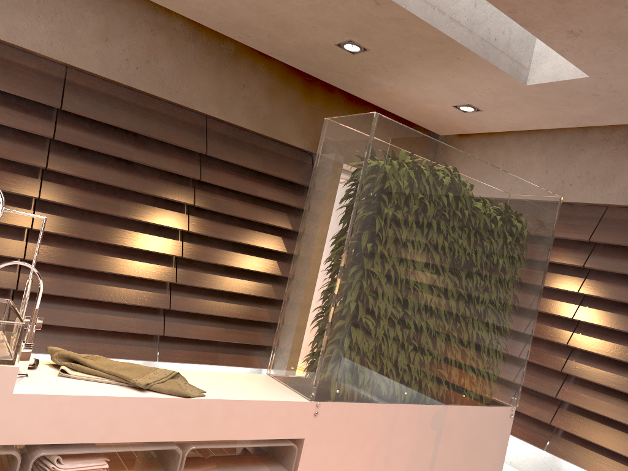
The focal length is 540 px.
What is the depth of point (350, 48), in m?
3.38
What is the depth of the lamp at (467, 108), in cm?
407.1
